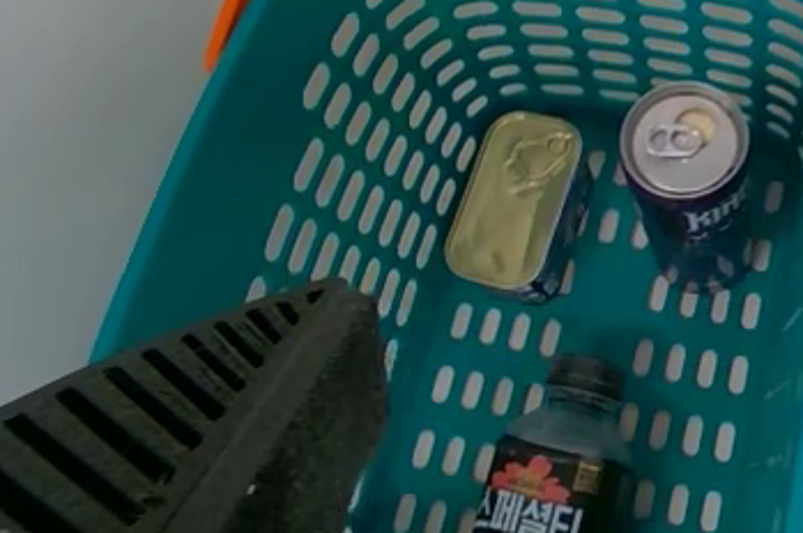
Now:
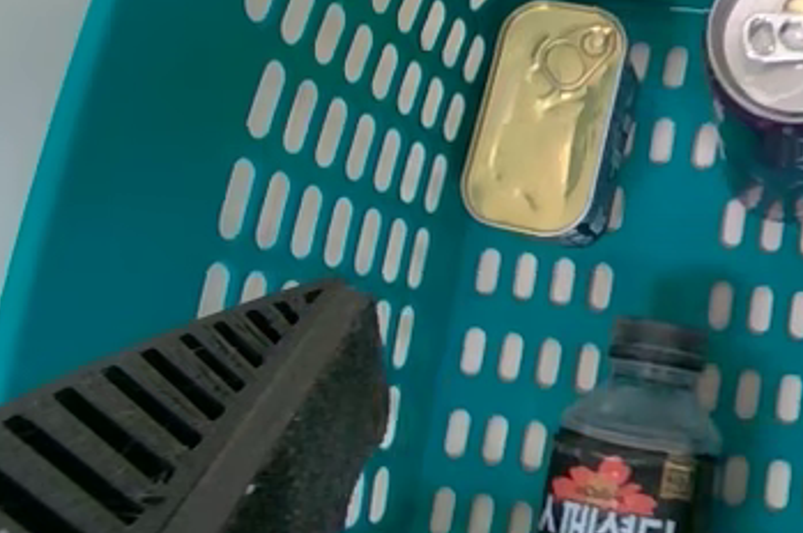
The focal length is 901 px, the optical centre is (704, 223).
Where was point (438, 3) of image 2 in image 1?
[441, 109]
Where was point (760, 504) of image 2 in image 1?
[663, 520]
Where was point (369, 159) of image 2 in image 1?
[376, 219]
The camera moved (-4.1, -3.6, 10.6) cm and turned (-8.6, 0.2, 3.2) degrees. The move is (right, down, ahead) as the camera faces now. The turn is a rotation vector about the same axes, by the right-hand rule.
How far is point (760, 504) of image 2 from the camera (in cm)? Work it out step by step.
Same point in image 1: (663, 520)
Lens distortion: small
Corrected for the turn = (663, 520) rotated by (8.6, -0.2, -3.2) degrees = (674, 378)
Disparity in y = 378 - 504 = -126 px
Pixels from centre = 378 - 223 = 155 px
Depth = (focal length * move down - pixels from centre * move ahead) / disparity = (901 * (-3.6) - 155 * 10.6) / (-126) = (-3243.6 - 1643) / (-126) = -4886.6 / (-126) = 38.8 cm
